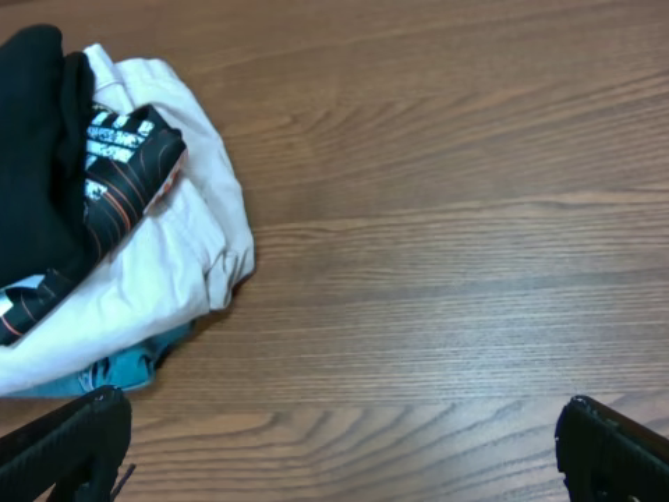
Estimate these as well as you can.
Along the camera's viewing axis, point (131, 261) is 33.3 cm out.
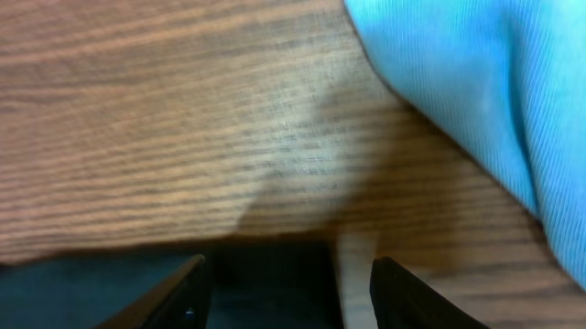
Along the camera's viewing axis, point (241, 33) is 10.5 cm out.
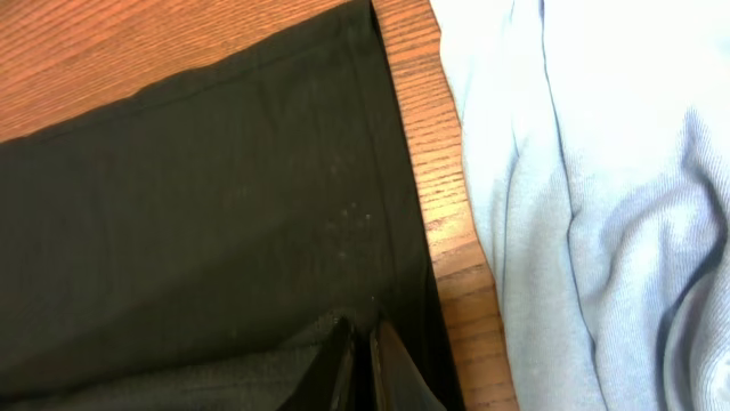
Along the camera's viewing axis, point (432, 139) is 19.3 cm out.
